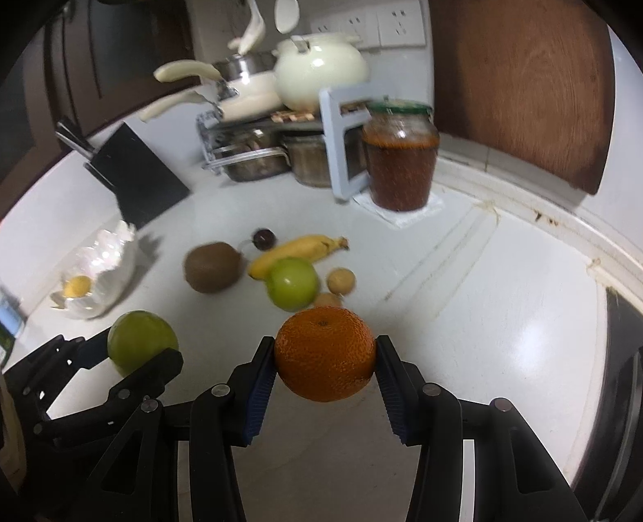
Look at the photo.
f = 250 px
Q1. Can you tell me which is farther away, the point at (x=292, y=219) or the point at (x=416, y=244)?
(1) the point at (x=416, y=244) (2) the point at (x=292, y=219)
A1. (2)

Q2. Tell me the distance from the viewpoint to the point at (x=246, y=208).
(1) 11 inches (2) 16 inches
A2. (2)

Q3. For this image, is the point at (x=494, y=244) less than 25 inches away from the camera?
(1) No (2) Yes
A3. (2)

